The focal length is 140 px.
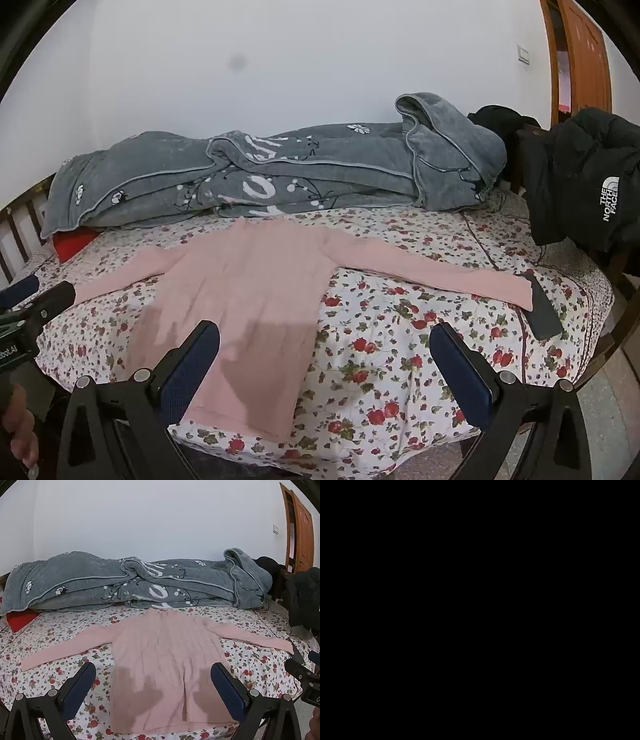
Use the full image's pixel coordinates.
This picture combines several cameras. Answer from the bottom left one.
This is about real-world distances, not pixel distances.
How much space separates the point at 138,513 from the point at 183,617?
76.6cm

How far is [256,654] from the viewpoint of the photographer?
371 millimetres

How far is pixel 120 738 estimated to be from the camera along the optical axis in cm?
19.5

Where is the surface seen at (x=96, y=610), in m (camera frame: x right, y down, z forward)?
(-0.334, -0.001, 0.678)

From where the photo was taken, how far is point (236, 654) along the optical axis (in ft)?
1.262

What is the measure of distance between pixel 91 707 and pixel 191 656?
0.307 m

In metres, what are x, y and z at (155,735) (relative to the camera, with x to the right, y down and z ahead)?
(-0.005, 0.271, 0.209)

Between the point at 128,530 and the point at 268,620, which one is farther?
the point at 128,530

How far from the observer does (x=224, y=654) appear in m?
0.382

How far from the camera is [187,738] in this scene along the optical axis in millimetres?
200

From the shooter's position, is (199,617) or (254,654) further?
(199,617)

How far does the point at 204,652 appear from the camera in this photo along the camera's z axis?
0.401 metres

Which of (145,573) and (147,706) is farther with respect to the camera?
(145,573)

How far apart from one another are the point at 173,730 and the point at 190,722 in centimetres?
4.2

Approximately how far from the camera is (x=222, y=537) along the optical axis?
903mm

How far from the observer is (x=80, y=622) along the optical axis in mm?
568

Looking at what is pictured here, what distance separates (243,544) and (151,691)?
1.236 metres
